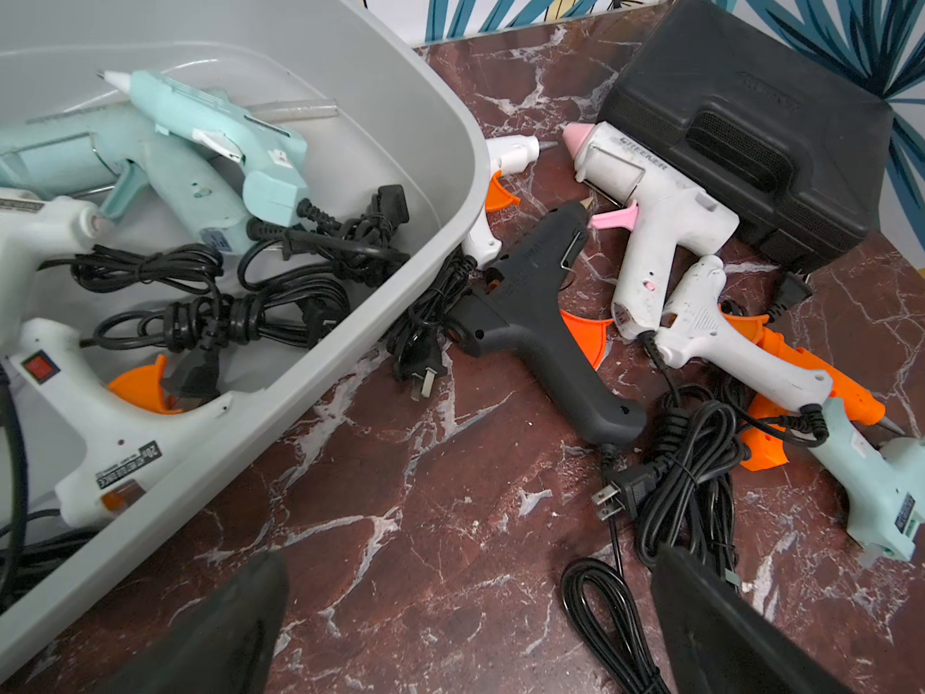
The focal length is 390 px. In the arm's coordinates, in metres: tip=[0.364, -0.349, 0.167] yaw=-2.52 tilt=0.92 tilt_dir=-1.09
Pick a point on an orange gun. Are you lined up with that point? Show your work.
Orange gun: at (865, 410)
Spot straight below the gripper: (423, 549)
Offset right in the picture ≈ 0.323 m
Offset up in the picture ≈ 0.086 m
Picture right, in the arm's axes = (cos(yaw), sin(yaw)) = (cos(-2.52), sin(-2.52)) = (-0.813, -0.582)
Picture up, in the arm's axes = (-sin(yaw), cos(yaw)) = (0.582, -0.813)
Move = offset right × picture right + offset up × picture up = 0.323 × (-0.813, -0.582) + 0.086 × (0.582, -0.813) = (-0.213, -0.258) m
Goal = tip + move = (0.364, -0.349) + (-0.213, -0.258) = (0.151, -0.607) m
Distance to move = √((-0.213)² + (-0.258)²) = 0.335 m
Lined up (within 0.02 m)? 0.335 ≥ 0.02, so no
